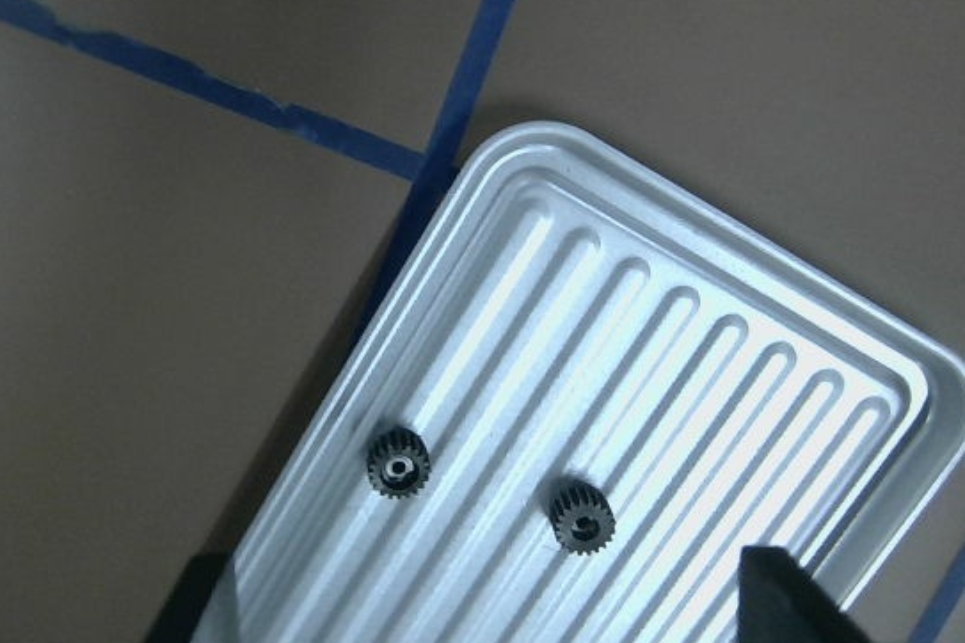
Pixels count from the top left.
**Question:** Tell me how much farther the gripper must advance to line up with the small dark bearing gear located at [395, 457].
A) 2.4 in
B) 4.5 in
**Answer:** B) 4.5 in

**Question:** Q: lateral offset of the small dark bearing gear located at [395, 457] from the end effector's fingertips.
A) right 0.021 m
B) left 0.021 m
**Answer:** B) left 0.021 m

